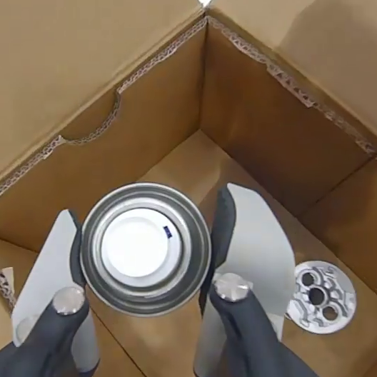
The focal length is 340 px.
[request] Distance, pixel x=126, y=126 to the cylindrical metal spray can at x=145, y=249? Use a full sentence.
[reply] Pixel x=126, y=126 and the cylindrical metal spray can at x=145, y=249 sit about 18.6 cm from each other.
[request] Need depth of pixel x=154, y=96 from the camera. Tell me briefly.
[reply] The z-distance from the camera to pixel x=154, y=96 is 26.6 cm.
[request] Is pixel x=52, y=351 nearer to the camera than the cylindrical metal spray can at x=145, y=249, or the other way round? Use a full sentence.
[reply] Of the cylindrical metal spray can at x=145, y=249 and pixel x=52, y=351, the lower depth value goes to pixel x=52, y=351.
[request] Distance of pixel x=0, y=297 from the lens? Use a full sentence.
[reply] From where the picture was taken, pixel x=0, y=297 is about 19.5 cm away.
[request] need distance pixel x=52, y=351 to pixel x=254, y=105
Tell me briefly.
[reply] The distance separating pixel x=52, y=351 and pixel x=254, y=105 is roughly 24.0 cm.
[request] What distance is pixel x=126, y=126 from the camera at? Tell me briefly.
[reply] The camera's distance to pixel x=126, y=126 comes out to 27.2 cm.
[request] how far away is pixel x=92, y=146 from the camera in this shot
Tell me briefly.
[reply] The z-distance from the camera to pixel x=92, y=146 is 25.7 cm.
